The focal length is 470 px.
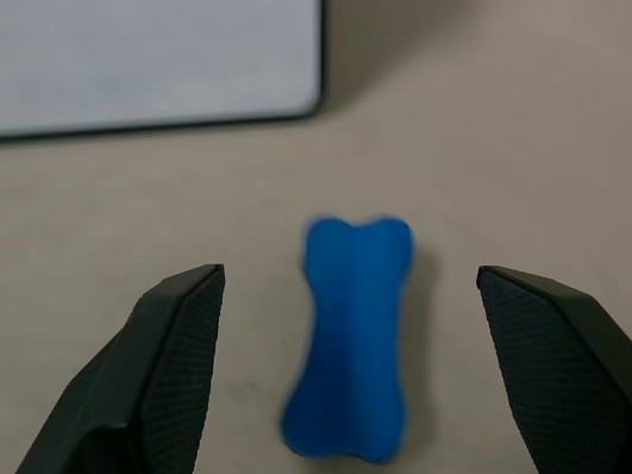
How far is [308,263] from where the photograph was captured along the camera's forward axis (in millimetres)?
160

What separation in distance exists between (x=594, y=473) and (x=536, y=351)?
19mm

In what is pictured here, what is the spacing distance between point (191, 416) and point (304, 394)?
6.8cm

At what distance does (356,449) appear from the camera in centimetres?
12.9

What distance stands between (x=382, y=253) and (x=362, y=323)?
0.98 inches

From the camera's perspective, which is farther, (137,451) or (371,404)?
(371,404)

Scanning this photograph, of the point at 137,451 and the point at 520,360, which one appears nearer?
the point at 137,451

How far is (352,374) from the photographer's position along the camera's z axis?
139mm

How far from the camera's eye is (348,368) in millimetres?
141

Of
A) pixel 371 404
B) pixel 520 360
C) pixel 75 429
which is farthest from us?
pixel 371 404

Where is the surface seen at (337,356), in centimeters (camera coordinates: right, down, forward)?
(0.6, 3.6, 14.3)

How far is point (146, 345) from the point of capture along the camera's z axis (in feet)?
0.21

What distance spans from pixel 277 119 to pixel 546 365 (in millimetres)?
159

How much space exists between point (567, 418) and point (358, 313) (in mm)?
80

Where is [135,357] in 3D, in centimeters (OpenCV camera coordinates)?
(-2.5, 1.7, 6.4)

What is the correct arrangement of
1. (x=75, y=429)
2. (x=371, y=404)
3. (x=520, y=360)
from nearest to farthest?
(x=75, y=429) → (x=520, y=360) → (x=371, y=404)

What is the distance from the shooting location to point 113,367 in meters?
0.06

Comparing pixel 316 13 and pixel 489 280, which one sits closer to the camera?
pixel 489 280

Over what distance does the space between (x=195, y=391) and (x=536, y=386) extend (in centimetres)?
5.7

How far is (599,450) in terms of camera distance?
0.07m

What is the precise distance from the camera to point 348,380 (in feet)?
0.46

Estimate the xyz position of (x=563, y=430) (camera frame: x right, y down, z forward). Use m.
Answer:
(0.038, 0.030, 0.073)

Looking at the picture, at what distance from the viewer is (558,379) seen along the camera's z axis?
73 mm
